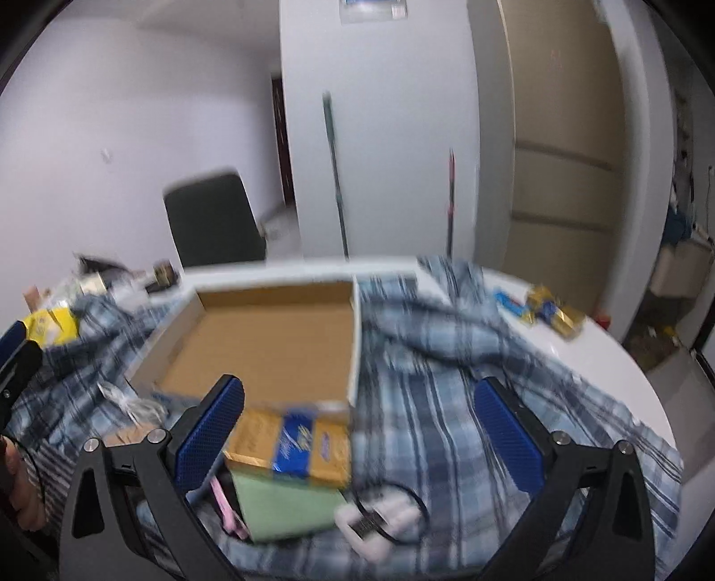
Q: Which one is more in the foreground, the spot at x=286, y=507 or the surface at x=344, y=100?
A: the spot at x=286, y=507
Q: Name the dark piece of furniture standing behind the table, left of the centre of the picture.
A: A chair
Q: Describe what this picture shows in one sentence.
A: An open gripper with blue pads faces a white table covered with a rumpled blue plaid cloth, on which sit an open cardboard box and various small items, with a dark chair and pale walls behind.
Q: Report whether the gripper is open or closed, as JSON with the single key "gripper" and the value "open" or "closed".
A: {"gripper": "open"}
